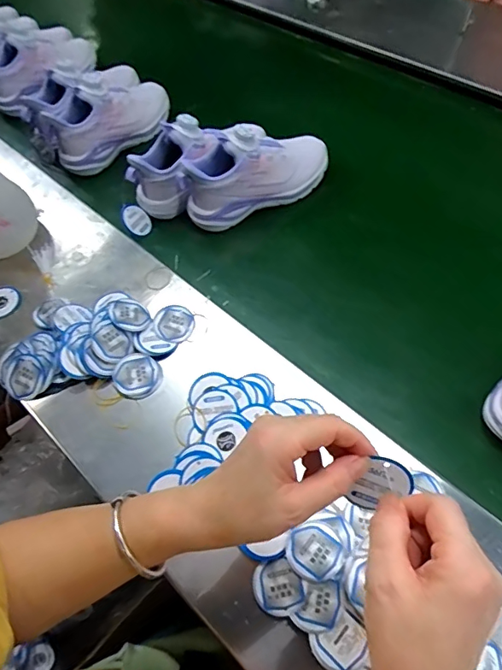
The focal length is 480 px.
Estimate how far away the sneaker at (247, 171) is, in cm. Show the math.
Edge pixels: (186, 208), (327, 150)
Real span parallel to the image plane: about 21.3 cm
Span in the image = sqrt((327 - 186)^2 + (208 - 150)^2) = 152 px
Distance from the camera = focal length * real span / span in the image = 480 * 21.3 / 152 = 67.3 cm
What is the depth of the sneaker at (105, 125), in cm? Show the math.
Edge pixels: (58, 157), (164, 88)
Real span parallel to the image plane: about 20.2 cm
Span in the image = sqrt((164 - 58)^2 + (157 - 88)^2) = 126 px
Distance from the camera = focal length * real span / span in the image = 480 * 20.2 / 126 = 77.0 cm
